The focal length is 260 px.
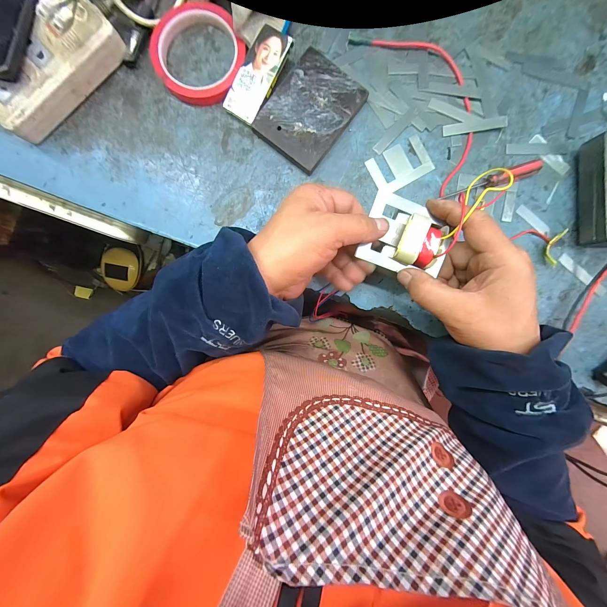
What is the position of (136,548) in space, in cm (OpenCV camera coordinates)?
(-6.8, 10.0, 10.8)

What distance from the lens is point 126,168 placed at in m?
0.294

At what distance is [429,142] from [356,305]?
19.7 cm

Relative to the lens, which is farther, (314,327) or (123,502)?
(314,327)

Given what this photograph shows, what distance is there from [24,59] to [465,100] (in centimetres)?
44.7

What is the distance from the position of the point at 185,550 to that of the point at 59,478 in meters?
0.067

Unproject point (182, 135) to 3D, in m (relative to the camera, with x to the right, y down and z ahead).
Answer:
(-0.134, -0.186, 0.292)

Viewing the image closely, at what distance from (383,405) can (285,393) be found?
76 millimetres

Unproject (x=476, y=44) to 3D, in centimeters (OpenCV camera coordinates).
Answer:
(19.0, -28.4, 28.9)

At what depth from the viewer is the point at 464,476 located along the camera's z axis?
17.0 centimetres

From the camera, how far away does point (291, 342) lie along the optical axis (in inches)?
12.72

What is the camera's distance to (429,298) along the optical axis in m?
0.223

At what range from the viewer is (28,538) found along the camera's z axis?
10.2 cm

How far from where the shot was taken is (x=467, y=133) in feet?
0.951

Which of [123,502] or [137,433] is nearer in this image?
[123,502]

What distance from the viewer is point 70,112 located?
0.943ft

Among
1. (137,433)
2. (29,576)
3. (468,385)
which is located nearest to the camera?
(29,576)

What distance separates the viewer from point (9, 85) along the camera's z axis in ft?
0.843

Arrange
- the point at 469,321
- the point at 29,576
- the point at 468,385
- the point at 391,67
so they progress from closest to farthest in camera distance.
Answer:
the point at 29,576 → the point at 469,321 → the point at 468,385 → the point at 391,67

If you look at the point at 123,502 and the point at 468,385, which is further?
the point at 468,385

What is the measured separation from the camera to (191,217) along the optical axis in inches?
11.55

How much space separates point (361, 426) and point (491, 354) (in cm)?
12.5
